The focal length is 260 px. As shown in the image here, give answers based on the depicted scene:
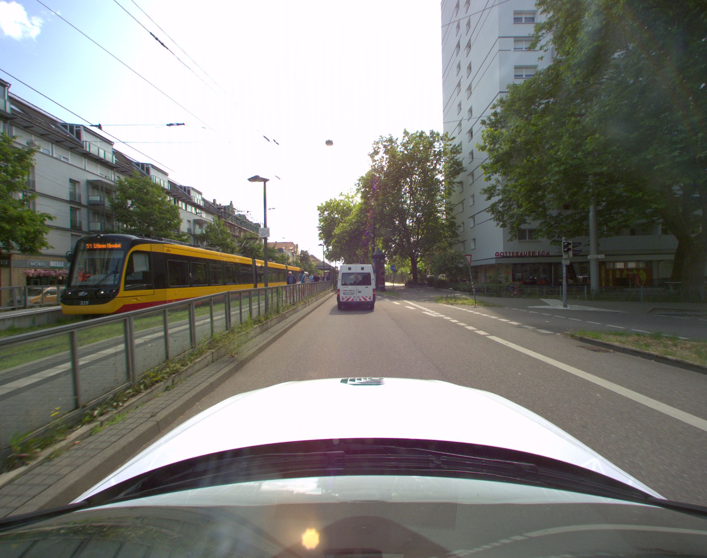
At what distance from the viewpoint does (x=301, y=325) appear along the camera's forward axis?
9046mm

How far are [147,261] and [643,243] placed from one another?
1606 inches

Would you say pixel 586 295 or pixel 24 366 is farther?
pixel 586 295

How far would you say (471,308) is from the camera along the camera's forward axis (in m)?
14.1

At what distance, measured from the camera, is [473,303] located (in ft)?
51.1

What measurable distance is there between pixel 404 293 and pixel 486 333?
19.2 m

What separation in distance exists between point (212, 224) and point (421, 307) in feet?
144

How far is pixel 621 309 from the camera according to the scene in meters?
12.2

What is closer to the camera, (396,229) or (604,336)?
(604,336)

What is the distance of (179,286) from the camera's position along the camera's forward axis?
12800mm

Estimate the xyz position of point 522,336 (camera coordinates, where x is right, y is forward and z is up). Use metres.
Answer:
(4.29, 6.92, -1.54)

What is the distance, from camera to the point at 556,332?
7.36 m

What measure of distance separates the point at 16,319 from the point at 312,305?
35.2 feet

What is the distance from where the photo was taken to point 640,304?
45.5 feet

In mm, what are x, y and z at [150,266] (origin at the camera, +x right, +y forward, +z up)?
(-8855, 11273, 462)

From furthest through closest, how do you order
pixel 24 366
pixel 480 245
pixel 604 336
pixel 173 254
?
pixel 480 245 > pixel 173 254 > pixel 604 336 > pixel 24 366

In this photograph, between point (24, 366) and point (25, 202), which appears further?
point (25, 202)

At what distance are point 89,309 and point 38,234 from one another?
14.0m

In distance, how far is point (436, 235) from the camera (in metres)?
35.2

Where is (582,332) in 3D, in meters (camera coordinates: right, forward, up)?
(5.58, 6.60, -1.35)

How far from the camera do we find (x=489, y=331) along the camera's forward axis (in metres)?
7.69

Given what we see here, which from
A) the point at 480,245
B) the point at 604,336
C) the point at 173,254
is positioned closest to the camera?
the point at 604,336

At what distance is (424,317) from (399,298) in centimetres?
1065
